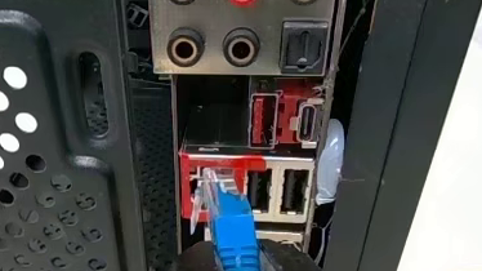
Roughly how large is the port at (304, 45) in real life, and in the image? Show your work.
Actual size ≈ 1.1 cm
Opposite edges: (304, 22), (304, 74)
Size in pixels = 74 - 22 = 52 px
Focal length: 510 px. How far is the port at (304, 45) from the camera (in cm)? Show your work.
Distance = focal length × actual size / size in pixels = 510 × 1.1 / 52 = 10.8 cm
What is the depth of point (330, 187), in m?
0.125
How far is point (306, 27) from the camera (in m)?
0.104
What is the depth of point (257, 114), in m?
0.122
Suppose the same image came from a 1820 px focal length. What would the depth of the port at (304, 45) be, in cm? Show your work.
Distance = focal length × actual size / size in pixels = 1820 × 1.1 / 52 = 38.5 cm
